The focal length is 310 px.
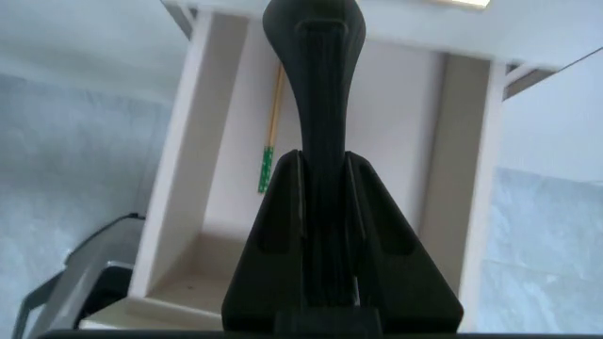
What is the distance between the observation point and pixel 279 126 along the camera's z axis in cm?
49.8

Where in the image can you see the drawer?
[180, 141]

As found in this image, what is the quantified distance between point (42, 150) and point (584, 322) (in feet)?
4.99

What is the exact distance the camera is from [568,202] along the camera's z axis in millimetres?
771

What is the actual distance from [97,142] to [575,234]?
50.99 inches

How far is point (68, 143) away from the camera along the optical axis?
34.74 inches

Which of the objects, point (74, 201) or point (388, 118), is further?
point (74, 201)

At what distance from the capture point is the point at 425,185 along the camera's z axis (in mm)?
477

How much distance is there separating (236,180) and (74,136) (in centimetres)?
68.2

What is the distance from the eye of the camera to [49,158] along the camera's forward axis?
2.893 ft

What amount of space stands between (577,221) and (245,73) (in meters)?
0.88

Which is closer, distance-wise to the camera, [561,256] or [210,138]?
[210,138]

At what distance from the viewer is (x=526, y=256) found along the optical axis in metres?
0.77

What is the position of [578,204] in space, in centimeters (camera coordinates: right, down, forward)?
(69.4, 9.4, 76.9)

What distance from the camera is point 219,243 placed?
0.49m

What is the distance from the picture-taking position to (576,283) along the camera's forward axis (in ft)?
2.50

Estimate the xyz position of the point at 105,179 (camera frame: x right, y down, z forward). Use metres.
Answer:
(-0.551, 0.034, 0.864)
